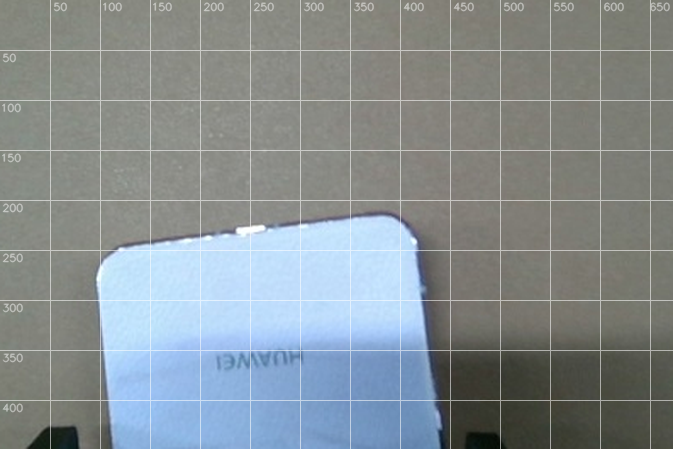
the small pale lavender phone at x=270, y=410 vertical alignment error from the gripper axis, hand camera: up 1.6 centimetres
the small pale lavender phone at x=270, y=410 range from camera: 14.9 centimetres
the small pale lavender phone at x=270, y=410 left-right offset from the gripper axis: left 0.1 centimetres
